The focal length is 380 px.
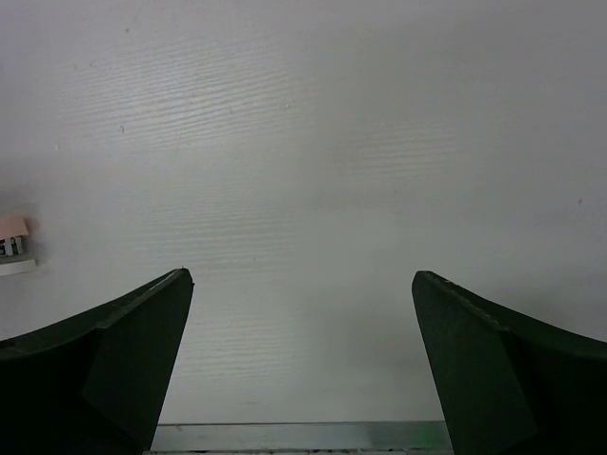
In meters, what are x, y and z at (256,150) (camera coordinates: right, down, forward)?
(-0.031, -0.051, 0.251)

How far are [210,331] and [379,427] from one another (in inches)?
5.37

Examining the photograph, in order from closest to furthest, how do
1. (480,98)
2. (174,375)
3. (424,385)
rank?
(480,98) → (424,385) → (174,375)

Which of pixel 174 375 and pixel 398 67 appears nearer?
pixel 398 67

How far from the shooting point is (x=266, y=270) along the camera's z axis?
0.26 m

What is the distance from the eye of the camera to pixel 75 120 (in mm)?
265

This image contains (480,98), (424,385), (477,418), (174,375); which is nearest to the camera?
(477,418)

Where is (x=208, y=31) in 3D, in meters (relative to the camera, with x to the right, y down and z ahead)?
(-0.064, -0.131, 0.248)

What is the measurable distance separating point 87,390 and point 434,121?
227 millimetres

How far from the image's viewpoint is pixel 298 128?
24.7cm

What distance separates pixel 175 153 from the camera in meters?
0.26

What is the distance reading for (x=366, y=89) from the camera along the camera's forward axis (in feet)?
0.79

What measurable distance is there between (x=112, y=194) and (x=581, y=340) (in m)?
0.28

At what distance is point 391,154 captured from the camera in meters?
0.24

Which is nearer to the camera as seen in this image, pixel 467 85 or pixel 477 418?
pixel 477 418

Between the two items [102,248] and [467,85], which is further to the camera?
[102,248]

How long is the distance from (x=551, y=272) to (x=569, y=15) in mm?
155

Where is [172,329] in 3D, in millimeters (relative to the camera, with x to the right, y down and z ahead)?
(-46, 36, 130)

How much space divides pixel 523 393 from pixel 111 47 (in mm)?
300

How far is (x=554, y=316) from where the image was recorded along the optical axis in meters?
0.24

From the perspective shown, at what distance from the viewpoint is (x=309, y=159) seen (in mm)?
248

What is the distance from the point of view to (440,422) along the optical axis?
255mm

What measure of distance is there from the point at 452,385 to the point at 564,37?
22.6 centimetres
